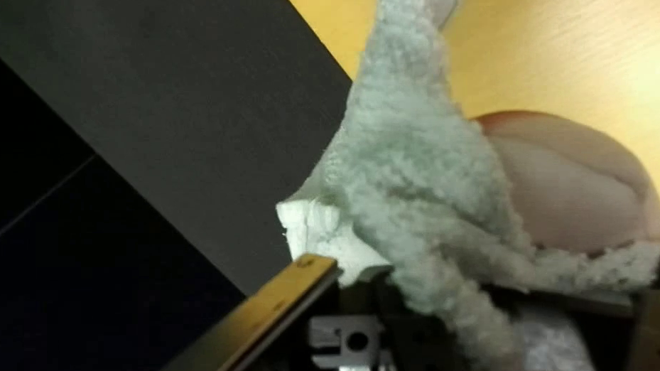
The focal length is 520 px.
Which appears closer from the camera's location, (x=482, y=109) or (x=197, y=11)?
(x=482, y=109)

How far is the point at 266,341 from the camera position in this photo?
10.2 cm

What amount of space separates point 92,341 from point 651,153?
1591mm

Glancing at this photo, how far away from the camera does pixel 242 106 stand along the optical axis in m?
1.53

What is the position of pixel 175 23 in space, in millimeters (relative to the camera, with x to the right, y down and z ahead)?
(-416, -437, 1435)

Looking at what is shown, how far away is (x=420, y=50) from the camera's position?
0.15 meters

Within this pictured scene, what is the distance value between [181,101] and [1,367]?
0.88 m

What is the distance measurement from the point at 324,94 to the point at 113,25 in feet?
2.10

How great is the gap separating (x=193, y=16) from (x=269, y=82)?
0.26 metres

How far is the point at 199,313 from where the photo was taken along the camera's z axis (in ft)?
6.25

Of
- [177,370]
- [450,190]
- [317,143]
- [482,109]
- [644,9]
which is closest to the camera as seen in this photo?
[177,370]

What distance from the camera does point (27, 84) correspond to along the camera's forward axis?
1763 millimetres

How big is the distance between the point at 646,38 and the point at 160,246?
5.754 feet

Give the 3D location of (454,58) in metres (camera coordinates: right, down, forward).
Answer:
(0.111, -0.113, 0.465)

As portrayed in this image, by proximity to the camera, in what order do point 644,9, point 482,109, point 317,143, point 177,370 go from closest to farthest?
point 177,370
point 644,9
point 482,109
point 317,143

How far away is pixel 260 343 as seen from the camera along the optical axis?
0.10 metres

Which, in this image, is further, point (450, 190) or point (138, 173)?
point (138, 173)

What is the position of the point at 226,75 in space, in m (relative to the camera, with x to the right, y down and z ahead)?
(-0.289, -0.307, 1.481)

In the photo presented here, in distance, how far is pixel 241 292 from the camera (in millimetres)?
2070

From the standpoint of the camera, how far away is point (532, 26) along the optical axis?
0.43 meters

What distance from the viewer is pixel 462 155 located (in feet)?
0.44

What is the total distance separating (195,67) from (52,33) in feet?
1.54

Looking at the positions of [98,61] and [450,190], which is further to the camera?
[98,61]
